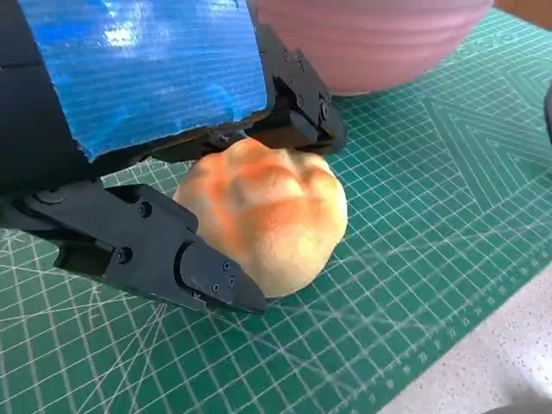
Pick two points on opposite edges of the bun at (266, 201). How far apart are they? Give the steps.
Physical size: about 6.4 cm
Edges: (214, 153), (328, 258)
Size in pixels = sqrt((328 - 214)^2 + (258 - 153)^2) = 155 px
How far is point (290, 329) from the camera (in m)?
0.144
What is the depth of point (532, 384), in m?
0.138
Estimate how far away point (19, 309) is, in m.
0.141
